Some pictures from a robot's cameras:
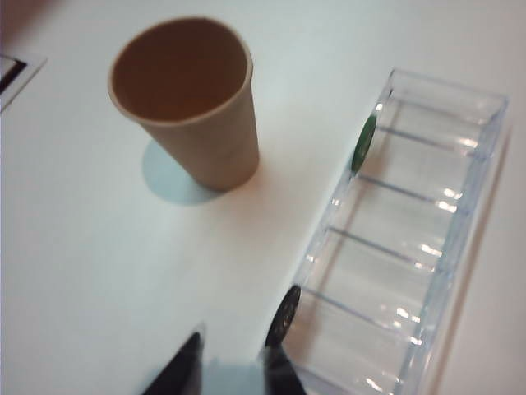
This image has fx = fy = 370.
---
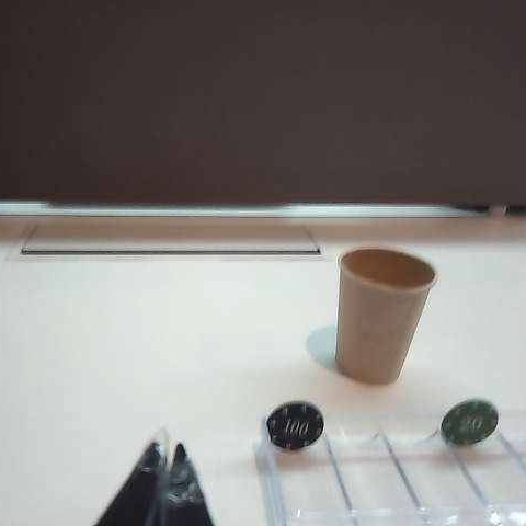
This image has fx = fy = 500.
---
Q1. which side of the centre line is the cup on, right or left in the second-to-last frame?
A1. left

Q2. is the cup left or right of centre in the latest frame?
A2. right

